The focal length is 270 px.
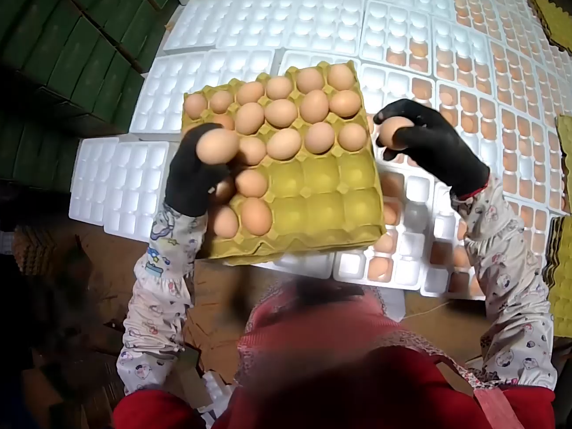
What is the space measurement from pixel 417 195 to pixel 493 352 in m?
0.36

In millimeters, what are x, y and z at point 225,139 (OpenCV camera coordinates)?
(-67, -82, 284)

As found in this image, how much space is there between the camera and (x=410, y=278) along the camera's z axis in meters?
0.51

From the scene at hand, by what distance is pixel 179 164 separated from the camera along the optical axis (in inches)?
11.27

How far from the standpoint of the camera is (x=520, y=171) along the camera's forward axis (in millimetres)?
465

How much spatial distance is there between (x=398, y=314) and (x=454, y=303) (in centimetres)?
113.4

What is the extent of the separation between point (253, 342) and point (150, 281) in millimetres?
139

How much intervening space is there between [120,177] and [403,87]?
731 mm

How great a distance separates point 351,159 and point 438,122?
0.477 feet

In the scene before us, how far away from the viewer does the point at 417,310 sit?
1.27 meters

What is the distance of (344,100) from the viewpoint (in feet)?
1.17

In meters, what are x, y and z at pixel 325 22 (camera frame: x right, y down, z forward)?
(0.090, -0.499, 0.568)

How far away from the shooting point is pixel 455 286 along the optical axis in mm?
497

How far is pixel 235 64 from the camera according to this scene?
0.58 meters

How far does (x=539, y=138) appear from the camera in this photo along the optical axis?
470 millimetres

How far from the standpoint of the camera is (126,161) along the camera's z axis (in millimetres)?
606

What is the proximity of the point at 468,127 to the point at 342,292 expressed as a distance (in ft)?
1.59

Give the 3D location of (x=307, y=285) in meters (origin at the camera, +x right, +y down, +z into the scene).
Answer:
(0.043, 0.143, 0.534)
